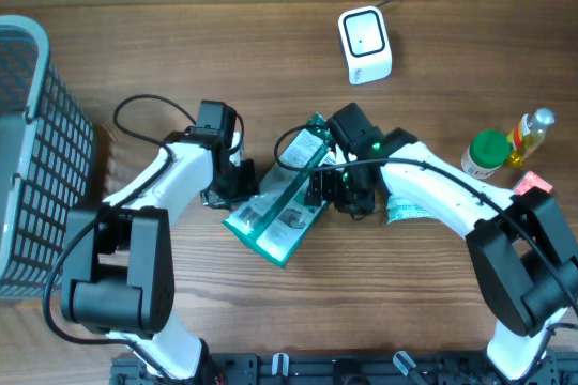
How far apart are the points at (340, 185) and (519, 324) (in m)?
0.370
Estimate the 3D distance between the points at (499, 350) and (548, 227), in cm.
24.9
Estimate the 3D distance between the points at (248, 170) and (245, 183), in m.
0.023
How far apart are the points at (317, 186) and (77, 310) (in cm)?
42.4
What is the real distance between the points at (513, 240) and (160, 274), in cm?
35.9
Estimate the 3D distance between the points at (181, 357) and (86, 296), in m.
0.210
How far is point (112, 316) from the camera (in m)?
0.465
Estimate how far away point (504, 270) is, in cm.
46.0
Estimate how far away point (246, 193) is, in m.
0.826
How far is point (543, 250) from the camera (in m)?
0.496
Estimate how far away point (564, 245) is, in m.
0.475
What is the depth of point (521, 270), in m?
0.465
